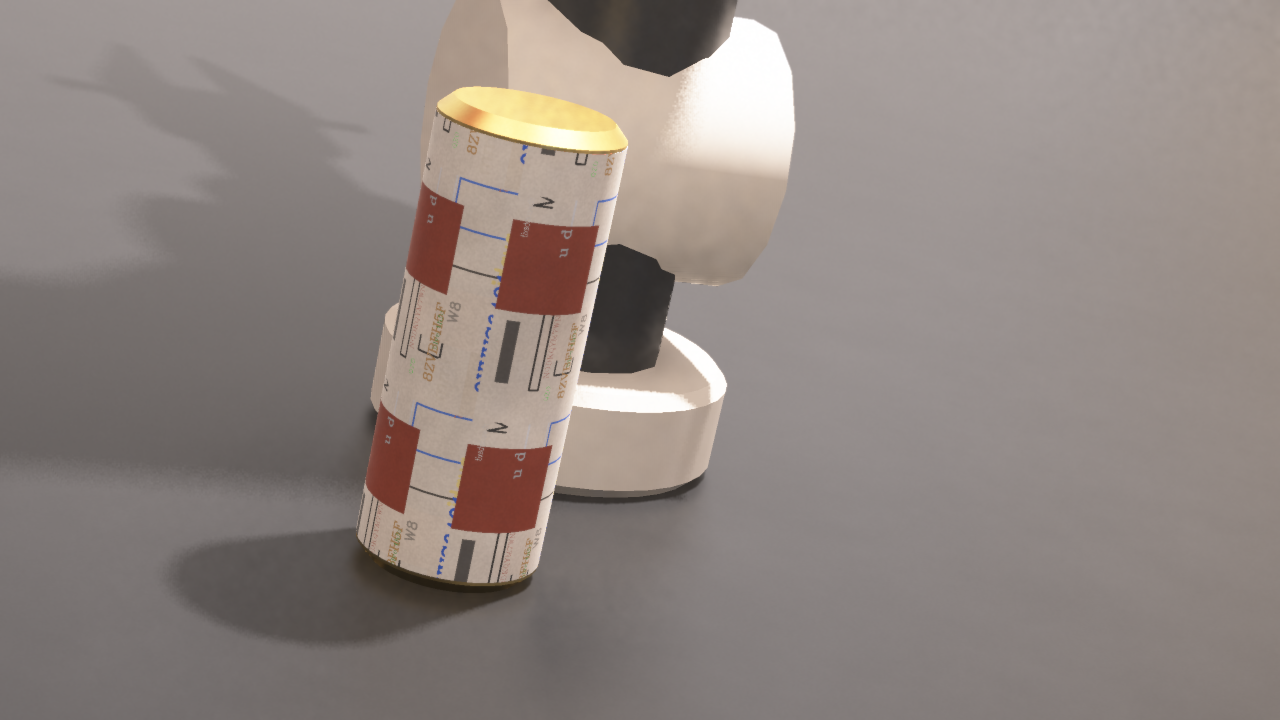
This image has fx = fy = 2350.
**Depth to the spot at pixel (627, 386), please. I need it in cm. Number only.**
75.3

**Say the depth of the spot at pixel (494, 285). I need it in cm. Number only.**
62.4

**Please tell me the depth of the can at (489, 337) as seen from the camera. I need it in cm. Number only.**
62.8

